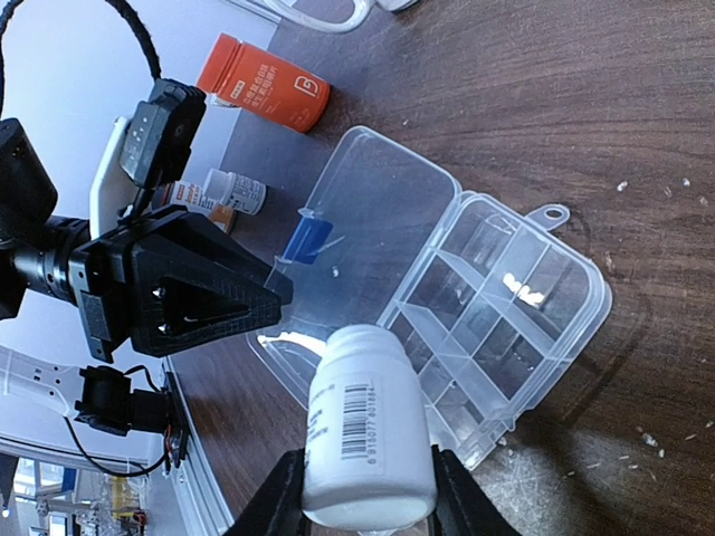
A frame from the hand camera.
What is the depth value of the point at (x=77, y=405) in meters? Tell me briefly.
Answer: Roughly 0.368 meters.
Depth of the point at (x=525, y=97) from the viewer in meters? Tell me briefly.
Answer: 0.136 meters.
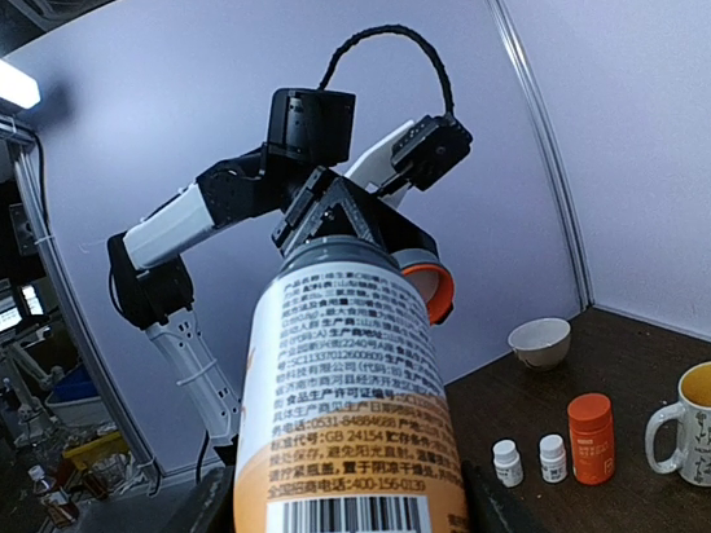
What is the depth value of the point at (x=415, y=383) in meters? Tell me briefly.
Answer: Roughly 0.088 meters.
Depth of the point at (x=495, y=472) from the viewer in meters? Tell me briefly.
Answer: 0.530 meters.
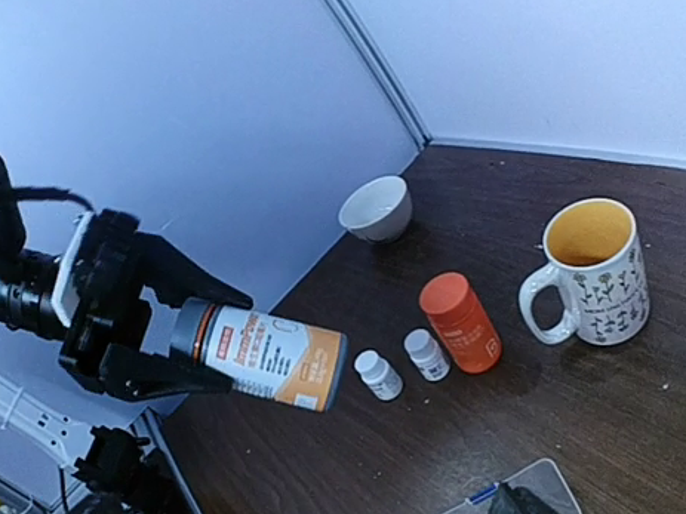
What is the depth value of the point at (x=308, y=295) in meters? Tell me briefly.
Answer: Roughly 0.795 meters.
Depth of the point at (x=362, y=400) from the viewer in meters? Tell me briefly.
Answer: 0.577 meters.
